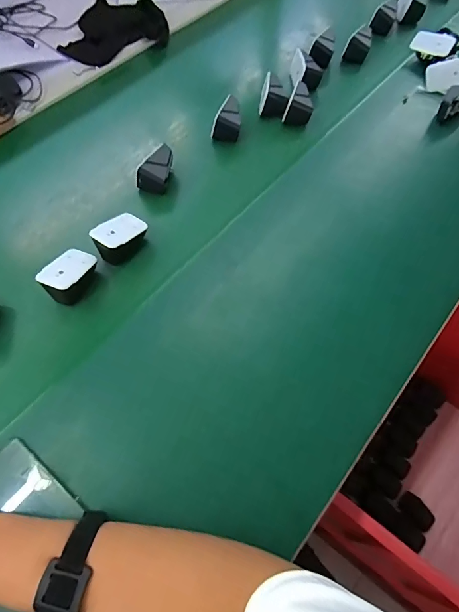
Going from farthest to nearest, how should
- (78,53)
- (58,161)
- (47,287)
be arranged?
(78,53)
(58,161)
(47,287)

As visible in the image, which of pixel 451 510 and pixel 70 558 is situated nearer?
pixel 70 558

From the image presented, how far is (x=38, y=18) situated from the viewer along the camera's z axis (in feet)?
2.442

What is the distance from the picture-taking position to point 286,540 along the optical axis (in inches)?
14.64

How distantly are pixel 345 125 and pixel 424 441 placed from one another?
2.214ft

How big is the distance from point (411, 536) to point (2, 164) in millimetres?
975

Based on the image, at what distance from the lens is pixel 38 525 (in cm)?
34.4

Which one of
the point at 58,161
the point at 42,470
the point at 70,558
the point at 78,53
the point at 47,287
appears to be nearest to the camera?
the point at 70,558

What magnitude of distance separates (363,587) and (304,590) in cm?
84.3

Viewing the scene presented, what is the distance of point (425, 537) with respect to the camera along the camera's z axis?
0.739 m

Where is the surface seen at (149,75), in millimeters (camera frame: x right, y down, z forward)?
(-147, -425, 707)

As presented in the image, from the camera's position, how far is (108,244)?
1.549 ft

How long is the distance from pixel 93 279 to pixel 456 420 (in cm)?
83.0

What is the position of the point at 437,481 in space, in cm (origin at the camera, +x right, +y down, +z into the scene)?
(43.1, 36.4, 79.5)

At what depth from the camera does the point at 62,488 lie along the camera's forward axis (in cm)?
37.5

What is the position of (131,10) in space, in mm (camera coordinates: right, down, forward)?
(-183, -553, 717)

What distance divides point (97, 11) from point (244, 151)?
0.417m

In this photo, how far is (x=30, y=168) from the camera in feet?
1.930

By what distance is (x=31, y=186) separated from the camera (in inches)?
22.85

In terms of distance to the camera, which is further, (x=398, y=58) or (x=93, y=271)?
(x=398, y=58)

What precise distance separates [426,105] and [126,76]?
52.9cm

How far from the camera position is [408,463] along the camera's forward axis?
2.645 ft

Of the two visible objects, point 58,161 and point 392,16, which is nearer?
point 58,161
